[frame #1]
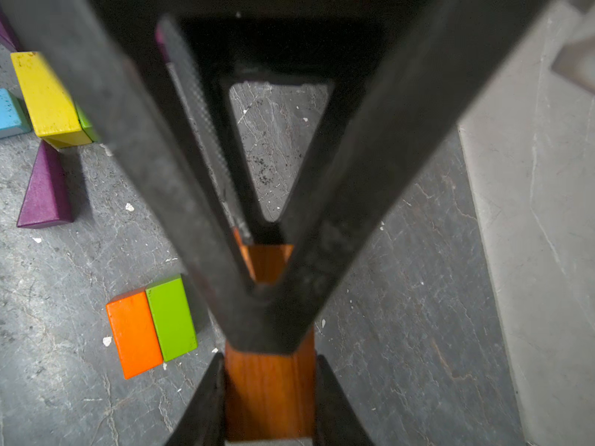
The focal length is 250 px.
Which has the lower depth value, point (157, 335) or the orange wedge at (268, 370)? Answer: The orange wedge at (268, 370)
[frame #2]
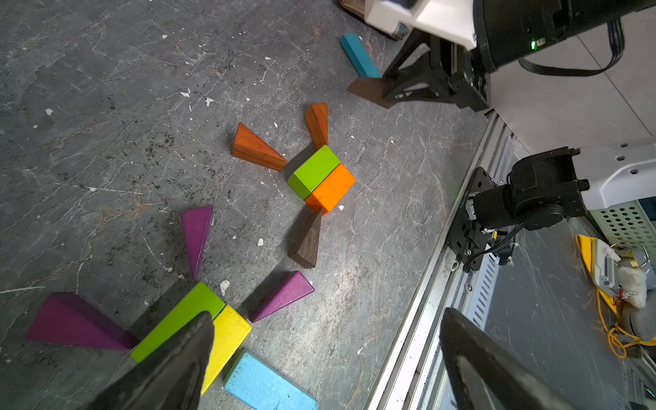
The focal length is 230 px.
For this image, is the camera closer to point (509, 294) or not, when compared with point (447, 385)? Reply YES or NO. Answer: NO
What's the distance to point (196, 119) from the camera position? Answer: 10.2 inches
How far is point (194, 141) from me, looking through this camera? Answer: 9.9 inches
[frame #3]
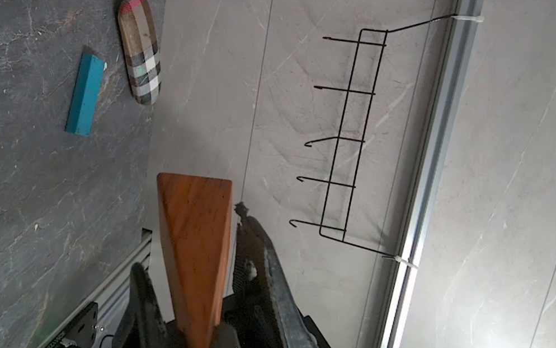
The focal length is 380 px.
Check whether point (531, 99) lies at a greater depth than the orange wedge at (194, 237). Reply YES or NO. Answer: YES
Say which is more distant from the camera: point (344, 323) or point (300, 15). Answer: Point (344, 323)
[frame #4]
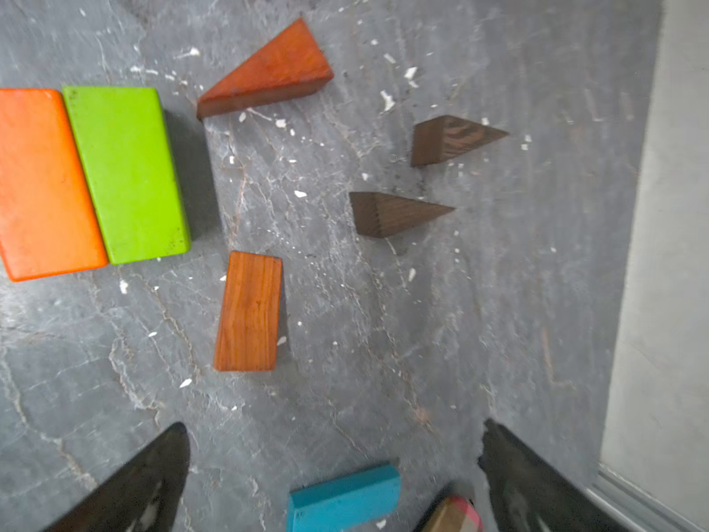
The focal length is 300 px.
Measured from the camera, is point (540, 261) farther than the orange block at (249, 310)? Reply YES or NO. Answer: YES
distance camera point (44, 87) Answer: 4.5 inches
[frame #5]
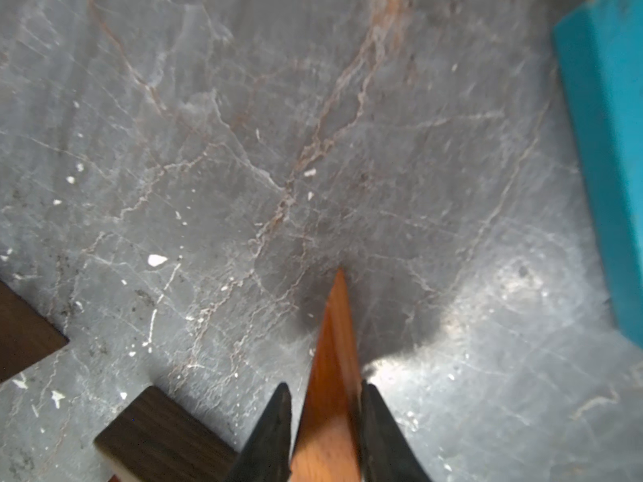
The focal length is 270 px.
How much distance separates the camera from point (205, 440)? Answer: 5.2 inches
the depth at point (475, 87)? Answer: 3.1 inches
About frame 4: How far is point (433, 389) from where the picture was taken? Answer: 10.2 inches
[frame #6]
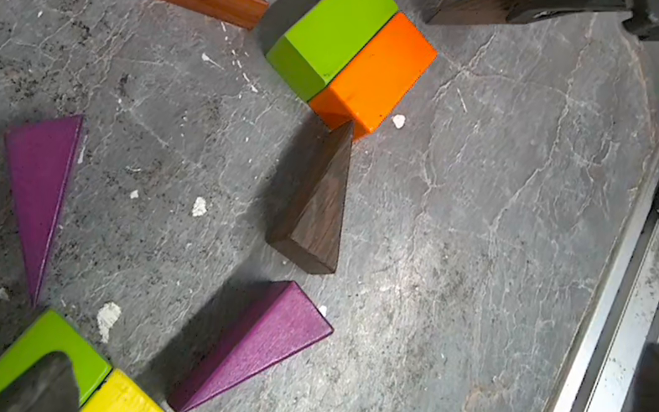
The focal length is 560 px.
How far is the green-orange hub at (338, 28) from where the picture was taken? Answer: 10.1 inches
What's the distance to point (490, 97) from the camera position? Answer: 12.8 inches
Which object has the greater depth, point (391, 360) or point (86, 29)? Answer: Point (391, 360)
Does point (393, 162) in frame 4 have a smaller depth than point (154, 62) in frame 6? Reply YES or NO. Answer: YES
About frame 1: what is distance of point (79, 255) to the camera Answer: 7.7 inches
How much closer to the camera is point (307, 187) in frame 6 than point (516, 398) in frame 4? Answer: 2.7 inches
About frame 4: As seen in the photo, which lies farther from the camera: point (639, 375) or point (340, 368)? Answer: Point (639, 375)
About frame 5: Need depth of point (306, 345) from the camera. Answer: 4.4 inches
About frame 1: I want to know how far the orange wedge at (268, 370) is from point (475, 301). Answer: 19.0 inches
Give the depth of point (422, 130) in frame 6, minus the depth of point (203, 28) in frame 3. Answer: -14.1 inches
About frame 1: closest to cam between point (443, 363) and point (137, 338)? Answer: Point (137, 338)
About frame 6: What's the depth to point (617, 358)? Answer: 13.3 inches
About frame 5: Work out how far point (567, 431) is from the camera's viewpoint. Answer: 3.8 inches
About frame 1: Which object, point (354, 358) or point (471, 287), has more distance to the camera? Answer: Point (471, 287)
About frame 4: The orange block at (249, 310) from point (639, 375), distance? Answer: 21.5 inches
